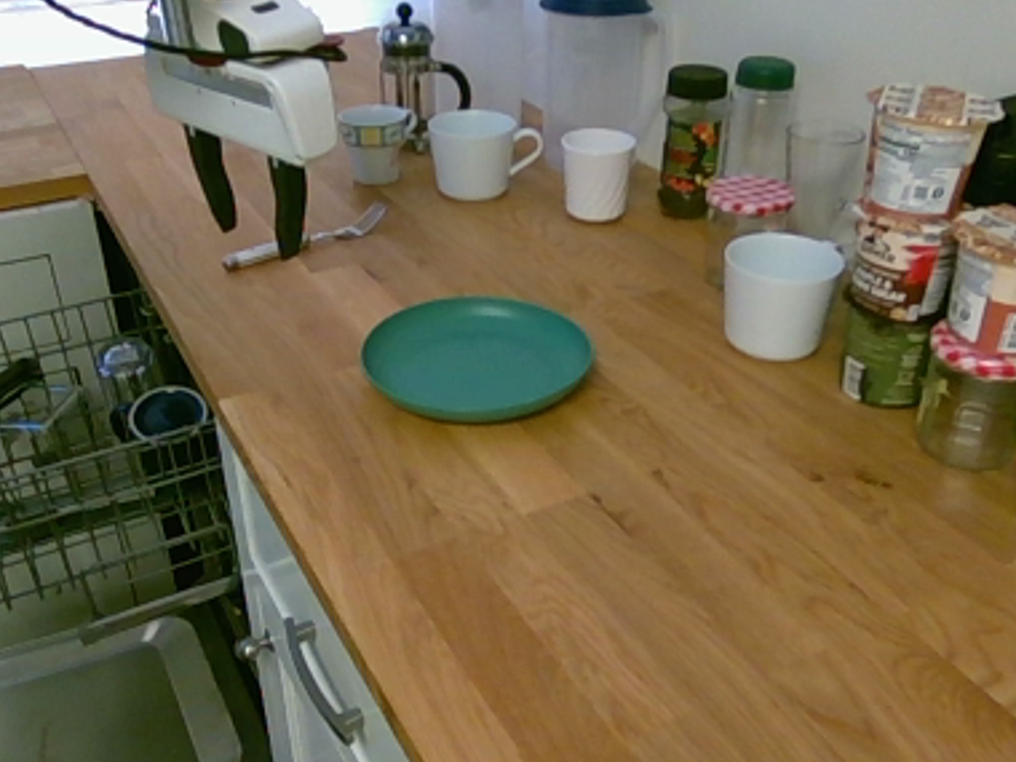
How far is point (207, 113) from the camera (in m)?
0.83
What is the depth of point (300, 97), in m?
0.75
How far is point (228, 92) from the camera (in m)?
0.80
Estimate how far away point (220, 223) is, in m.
0.91
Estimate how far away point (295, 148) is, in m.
0.77
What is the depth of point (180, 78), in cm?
83.4
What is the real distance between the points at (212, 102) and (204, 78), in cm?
1.9
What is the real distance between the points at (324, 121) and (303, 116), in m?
0.02
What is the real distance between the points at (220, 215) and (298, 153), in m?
0.16
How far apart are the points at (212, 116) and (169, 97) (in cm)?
5.9
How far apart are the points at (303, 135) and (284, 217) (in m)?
0.09
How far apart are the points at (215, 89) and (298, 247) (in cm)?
13.9
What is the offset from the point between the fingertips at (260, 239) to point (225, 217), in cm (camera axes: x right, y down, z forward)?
-3.3, -2.1, 1.2
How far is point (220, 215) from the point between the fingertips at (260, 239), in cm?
4.3
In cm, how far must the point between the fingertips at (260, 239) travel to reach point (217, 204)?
4.8
